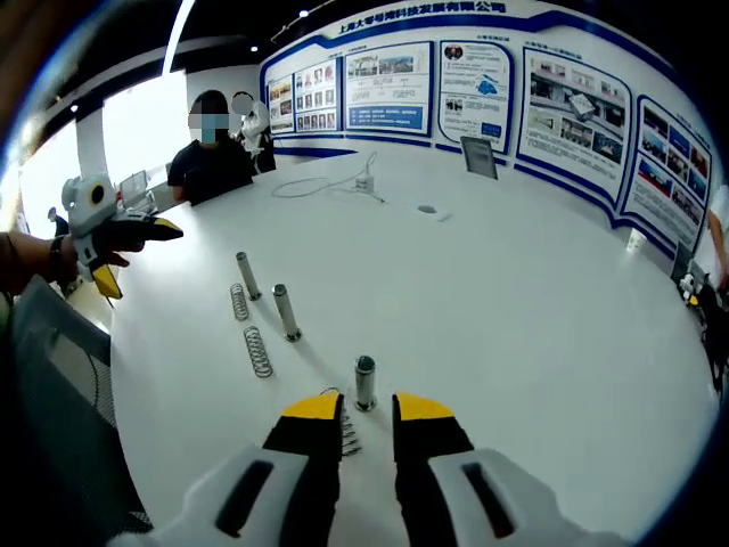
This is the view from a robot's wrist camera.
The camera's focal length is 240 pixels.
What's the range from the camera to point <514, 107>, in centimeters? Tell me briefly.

From the lens, point <514, 107> is about 124.7 centimeters away.

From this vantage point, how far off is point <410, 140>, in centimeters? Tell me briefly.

Along the camera's viewing axis, point <410, 140> is 207.1 centimeters out.

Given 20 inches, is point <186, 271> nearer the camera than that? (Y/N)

Y

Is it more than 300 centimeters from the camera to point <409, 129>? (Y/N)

N

